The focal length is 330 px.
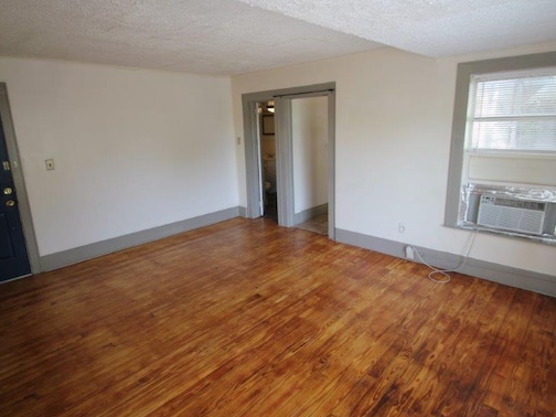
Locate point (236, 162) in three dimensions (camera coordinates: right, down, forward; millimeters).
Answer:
(-735, -835, 5948)

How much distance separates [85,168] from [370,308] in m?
3.81

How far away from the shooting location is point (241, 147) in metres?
5.81

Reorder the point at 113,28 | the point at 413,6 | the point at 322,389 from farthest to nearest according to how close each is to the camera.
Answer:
the point at 113,28 → the point at 322,389 → the point at 413,6

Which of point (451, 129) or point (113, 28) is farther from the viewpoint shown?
point (451, 129)

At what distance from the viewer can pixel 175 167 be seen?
517 centimetres

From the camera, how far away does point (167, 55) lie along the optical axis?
3.70m

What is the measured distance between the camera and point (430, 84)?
11.0 feet

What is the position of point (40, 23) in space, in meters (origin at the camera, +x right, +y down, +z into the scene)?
(-1.80, -1.41, 2.55)

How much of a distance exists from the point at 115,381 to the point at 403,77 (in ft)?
12.5

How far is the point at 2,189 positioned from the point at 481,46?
16.7 feet

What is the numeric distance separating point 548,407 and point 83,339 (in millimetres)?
3284

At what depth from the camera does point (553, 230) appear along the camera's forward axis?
9.54 feet

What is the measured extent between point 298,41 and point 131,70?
8.31ft

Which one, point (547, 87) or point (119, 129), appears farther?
point (119, 129)

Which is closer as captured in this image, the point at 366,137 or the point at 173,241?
the point at 366,137

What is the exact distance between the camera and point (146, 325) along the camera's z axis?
2.90 meters

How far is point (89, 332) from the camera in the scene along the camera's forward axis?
2.86 meters

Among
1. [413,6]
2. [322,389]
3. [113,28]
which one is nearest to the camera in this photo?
[413,6]

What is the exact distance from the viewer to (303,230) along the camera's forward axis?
5.22 meters

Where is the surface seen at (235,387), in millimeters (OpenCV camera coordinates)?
(-269, 1157, 2166)

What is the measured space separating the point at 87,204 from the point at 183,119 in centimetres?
184

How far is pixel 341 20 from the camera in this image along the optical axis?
199 centimetres
